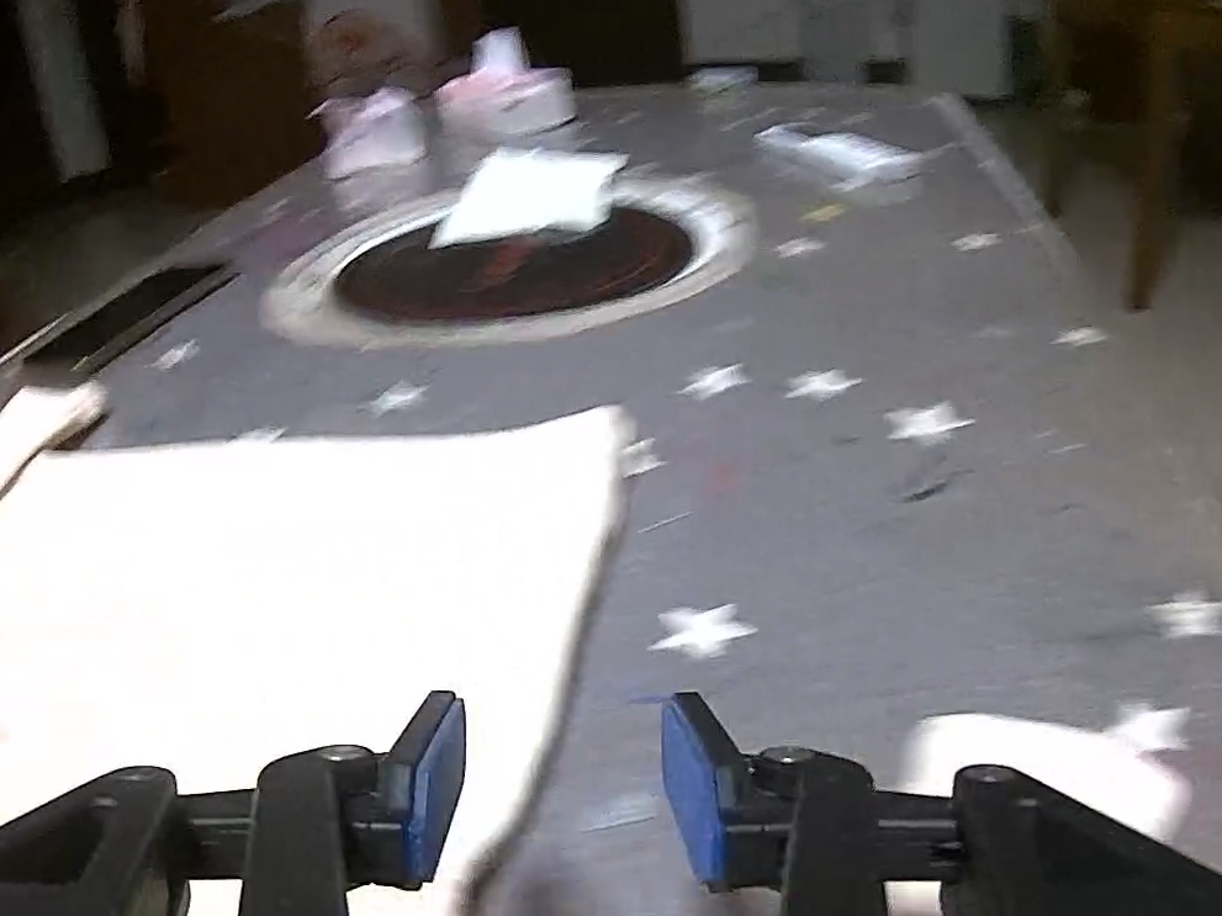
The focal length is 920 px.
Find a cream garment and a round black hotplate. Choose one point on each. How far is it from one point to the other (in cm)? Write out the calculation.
Cream garment: at (207, 614), depth ≈ 28.6 cm
Round black hotplate: at (496, 280), depth ≈ 53.8 cm
Difference across the image ≈ 18.4 cm
Depth difference = 53.8 − 28.6 = 25.2 cm
Straight-line distance = √(difference across the image² + depth difference²) = √(18.4² + 25.2²) = 31.2 cm
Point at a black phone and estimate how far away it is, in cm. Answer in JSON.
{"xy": [91, 342], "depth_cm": 52.1}
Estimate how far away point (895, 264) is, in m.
0.483
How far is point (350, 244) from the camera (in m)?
0.639
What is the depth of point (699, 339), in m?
0.424
